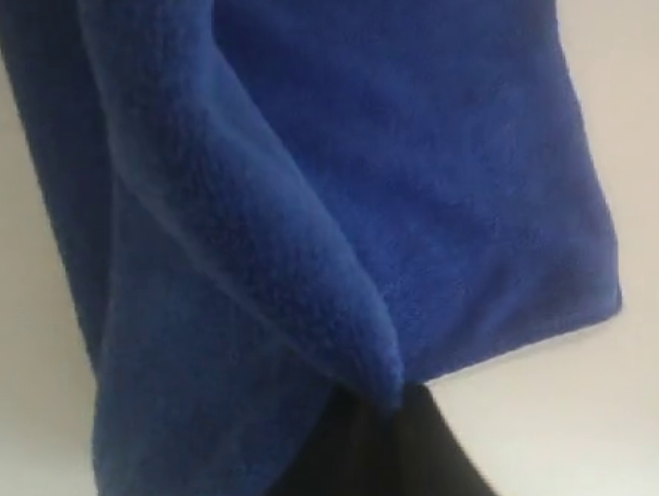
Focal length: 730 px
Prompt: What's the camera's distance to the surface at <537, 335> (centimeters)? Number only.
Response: 28.4

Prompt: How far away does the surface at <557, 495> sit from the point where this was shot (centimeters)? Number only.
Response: 28.8

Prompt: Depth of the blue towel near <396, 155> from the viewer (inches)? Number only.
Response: 10.3

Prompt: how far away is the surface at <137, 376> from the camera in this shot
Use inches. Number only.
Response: 7.3

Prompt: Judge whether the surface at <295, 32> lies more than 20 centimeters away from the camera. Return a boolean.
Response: True

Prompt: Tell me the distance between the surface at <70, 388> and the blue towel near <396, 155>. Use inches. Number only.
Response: 5.1

